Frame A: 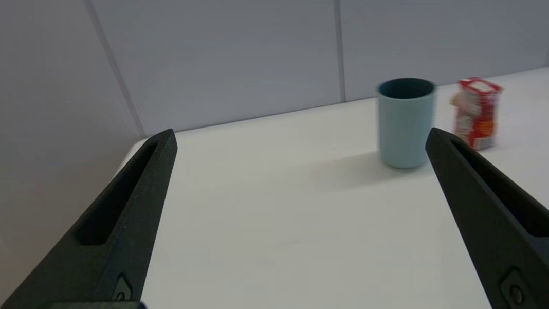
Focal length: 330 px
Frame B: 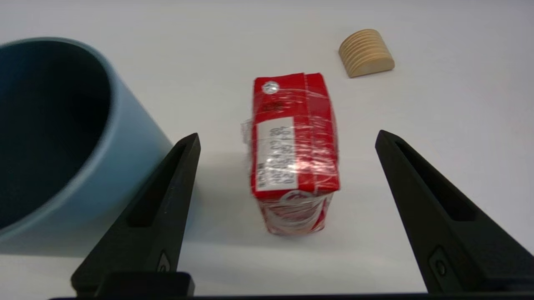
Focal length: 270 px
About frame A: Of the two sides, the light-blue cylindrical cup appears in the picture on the right.
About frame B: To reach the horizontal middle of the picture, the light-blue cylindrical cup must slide right.
